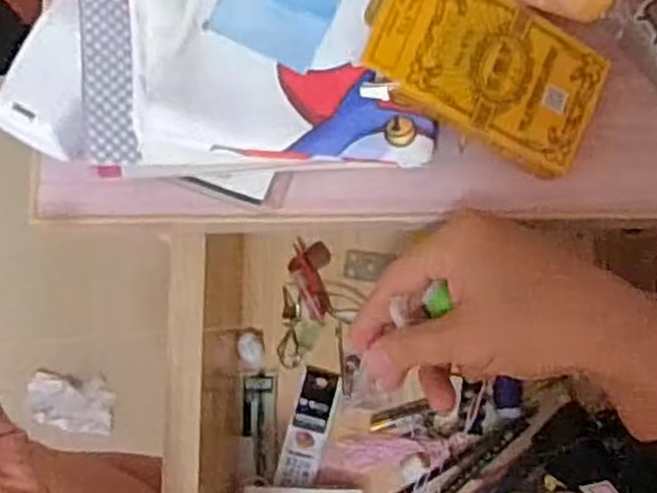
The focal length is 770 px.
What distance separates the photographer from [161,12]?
358 millimetres

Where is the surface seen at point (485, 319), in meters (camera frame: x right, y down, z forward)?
(0.067, 0.031, 0.320)

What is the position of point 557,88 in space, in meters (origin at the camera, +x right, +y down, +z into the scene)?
(0.106, -0.072, 0.359)

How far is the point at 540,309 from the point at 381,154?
10.6 centimetres

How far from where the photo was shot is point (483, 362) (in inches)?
12.58

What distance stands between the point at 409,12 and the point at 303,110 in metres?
0.063

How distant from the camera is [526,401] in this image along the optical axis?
1.517 feet

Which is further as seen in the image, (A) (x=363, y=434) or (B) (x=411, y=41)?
(A) (x=363, y=434)

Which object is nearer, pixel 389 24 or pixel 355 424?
pixel 389 24

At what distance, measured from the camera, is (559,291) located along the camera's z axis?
30.6cm

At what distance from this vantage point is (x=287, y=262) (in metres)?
0.513

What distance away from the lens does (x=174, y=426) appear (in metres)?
0.414

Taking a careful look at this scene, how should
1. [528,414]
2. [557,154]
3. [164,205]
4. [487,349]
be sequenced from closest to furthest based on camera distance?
[487,349], [557,154], [164,205], [528,414]

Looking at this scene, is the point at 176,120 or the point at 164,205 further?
the point at 164,205

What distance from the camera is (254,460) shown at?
0.485m

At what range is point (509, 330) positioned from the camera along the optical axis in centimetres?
31.2

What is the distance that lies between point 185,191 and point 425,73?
12.9 cm

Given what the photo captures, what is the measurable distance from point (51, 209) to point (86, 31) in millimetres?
87

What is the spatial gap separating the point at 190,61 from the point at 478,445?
277 mm

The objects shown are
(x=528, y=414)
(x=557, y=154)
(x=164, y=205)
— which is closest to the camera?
(x=557, y=154)

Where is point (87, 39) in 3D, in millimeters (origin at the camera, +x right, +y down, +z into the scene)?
(-108, -92, 381)

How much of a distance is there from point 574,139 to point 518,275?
0.277 feet

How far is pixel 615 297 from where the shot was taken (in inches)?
12.03
